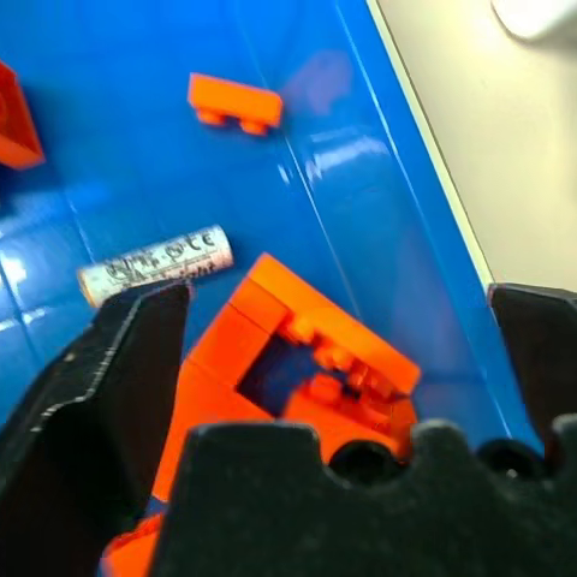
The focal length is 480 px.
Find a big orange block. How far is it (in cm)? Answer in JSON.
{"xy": [219, 99], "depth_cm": 15.7}
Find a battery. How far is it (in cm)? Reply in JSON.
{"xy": [200, 253], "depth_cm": 15.4}
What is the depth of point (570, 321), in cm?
7.4
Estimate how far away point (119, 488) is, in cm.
6.4
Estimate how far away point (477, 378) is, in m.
0.133
